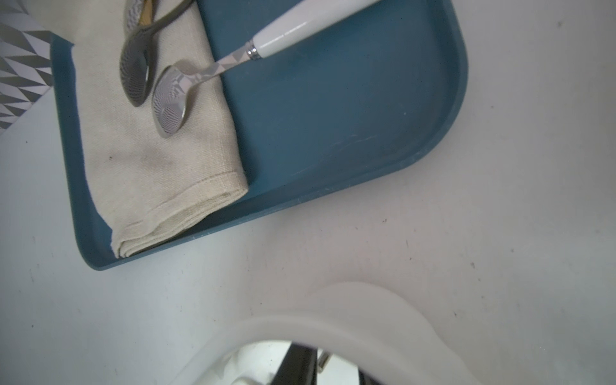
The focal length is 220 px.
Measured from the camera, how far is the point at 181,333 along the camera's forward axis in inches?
6.33

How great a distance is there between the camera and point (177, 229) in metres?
0.135

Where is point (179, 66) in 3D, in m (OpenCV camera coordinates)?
(-0.084, -0.076, 0.133)

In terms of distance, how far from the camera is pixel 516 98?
0.289 feet

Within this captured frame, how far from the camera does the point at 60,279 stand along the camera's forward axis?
0.736 feet

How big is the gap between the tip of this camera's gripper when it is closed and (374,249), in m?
0.039

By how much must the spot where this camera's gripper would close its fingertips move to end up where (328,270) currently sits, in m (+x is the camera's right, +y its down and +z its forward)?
(0.002, -0.014, 0.024)

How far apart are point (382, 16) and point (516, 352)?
15.0 cm

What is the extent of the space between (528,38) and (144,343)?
297mm

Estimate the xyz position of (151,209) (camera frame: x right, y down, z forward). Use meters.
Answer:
(-0.103, 0.007, 0.134)

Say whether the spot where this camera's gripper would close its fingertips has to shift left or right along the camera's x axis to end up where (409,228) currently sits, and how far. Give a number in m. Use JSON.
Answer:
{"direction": "right", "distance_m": 0.040}

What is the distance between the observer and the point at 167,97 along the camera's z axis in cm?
13.0

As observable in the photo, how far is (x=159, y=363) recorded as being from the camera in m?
0.170

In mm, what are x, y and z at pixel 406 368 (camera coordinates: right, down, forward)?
(36, 64, 86)

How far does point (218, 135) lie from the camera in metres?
0.119

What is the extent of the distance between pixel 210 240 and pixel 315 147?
9.5 cm

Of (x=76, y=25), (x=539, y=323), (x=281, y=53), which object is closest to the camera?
(x=539, y=323)

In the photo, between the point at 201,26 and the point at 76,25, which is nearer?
the point at 201,26

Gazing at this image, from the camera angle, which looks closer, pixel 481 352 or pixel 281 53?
pixel 481 352

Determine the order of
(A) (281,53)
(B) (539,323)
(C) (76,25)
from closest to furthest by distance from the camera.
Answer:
(B) (539,323)
(A) (281,53)
(C) (76,25)

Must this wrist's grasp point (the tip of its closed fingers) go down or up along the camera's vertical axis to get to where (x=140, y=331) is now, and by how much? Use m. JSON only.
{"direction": "down", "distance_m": 0.052}

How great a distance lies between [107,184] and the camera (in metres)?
0.151

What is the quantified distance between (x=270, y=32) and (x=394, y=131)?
76mm

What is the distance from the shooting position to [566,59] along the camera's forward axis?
8.2cm

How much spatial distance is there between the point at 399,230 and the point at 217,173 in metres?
0.097

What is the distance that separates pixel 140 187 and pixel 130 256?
57 mm
